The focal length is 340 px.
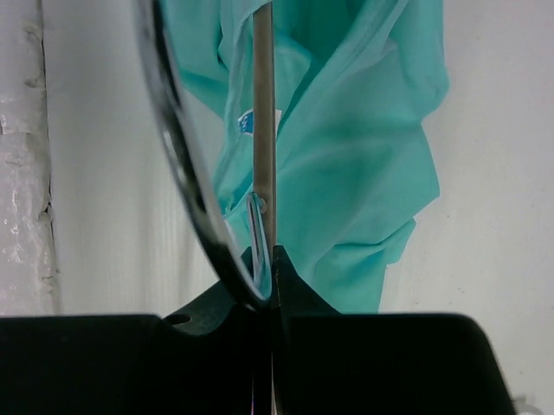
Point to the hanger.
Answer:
(264,104)

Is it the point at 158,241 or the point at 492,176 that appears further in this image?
the point at 492,176

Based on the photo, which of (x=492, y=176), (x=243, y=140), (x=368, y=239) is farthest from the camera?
(x=492, y=176)

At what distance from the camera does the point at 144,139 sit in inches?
10.74

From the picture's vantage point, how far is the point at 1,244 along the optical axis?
0.262 meters

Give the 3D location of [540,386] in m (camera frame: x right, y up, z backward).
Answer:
(0.350, -0.236, -0.453)

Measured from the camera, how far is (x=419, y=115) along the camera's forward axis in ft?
0.930

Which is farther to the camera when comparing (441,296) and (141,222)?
(441,296)

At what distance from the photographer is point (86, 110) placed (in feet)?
0.848

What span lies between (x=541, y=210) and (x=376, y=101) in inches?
10.58

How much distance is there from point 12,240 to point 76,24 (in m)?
0.171

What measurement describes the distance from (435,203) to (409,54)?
0.155m

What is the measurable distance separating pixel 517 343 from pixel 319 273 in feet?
1.009

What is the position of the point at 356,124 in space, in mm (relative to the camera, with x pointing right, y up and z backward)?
(60, 66, -265)

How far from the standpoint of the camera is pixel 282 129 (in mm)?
245

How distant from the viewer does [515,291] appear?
40.5 centimetres

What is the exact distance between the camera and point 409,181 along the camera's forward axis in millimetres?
289

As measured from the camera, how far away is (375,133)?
0.268 metres
